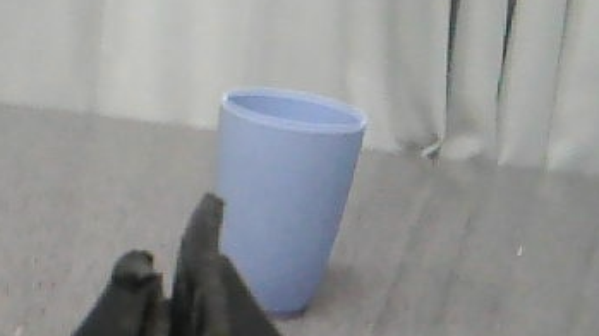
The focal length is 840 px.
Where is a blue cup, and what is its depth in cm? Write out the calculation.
Location: (290, 143)
Edges: (217, 186), (341, 215)
Size in the image = sqrt((341 - 217)^2 + (215 - 186)^2) = 127 px
Real size ≈ 6.6 cm
Depth = focal length * real size / size in the image = 840 * 6.6 / 127 = 43.7 cm
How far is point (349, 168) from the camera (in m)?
0.43
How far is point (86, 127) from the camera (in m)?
0.77
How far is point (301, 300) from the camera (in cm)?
45.3
